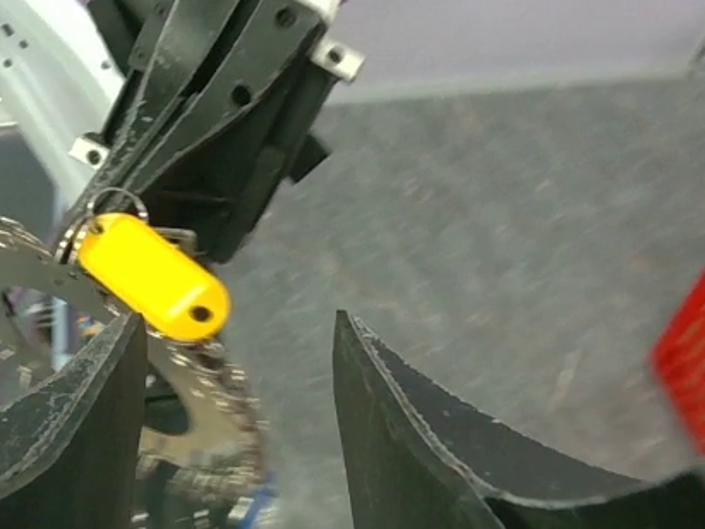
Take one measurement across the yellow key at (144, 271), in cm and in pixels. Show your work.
True span ≈ 4.7 cm
Opposite edges: (88, 228), (219, 328)
Span in the image = sqrt((219 - 88)^2 + (328 - 228)^2) = 165 px
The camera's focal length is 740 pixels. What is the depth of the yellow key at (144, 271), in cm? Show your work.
Distance = focal length * true span / span in the image = 740 * 4.7 / 165 = 21.1 cm
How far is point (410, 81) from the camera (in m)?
0.909
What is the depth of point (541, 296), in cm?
73.6
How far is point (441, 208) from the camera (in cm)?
79.7
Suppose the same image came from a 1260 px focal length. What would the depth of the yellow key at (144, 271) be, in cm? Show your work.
Distance = focal length * true span / span in the image = 1260 * 4.7 / 165 = 35.9 cm
